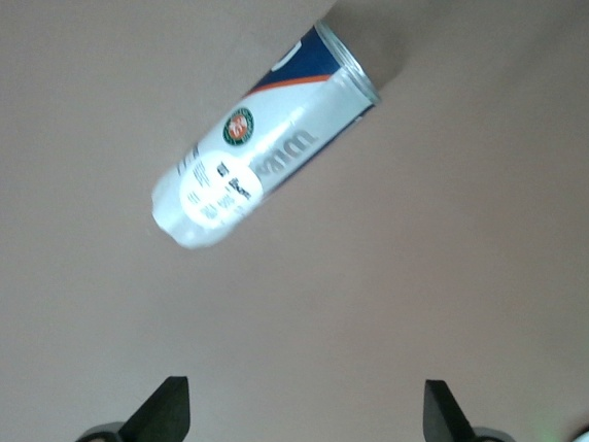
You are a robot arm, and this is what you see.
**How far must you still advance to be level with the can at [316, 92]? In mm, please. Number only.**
127

